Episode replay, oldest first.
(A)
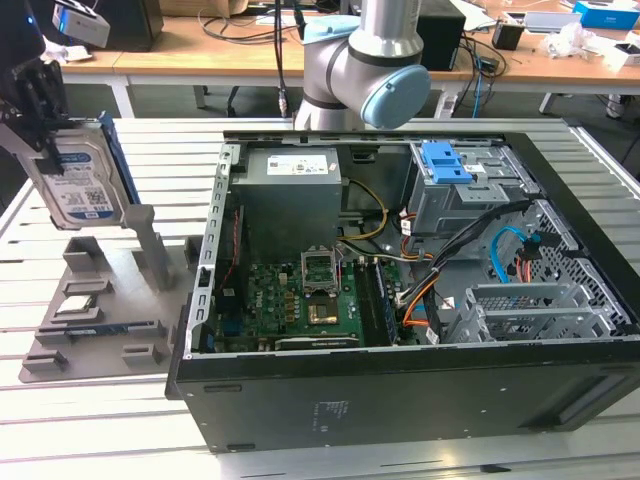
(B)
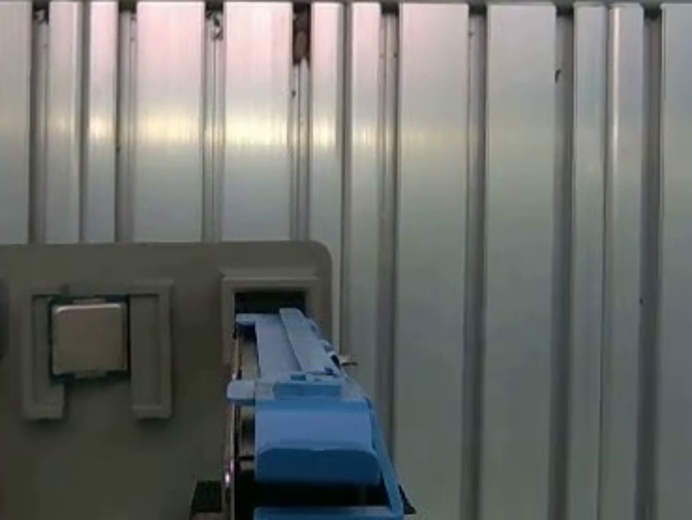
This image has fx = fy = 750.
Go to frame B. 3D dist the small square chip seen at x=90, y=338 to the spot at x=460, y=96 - 19.8 centimetres
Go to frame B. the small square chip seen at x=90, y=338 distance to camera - 31.3 centimetres
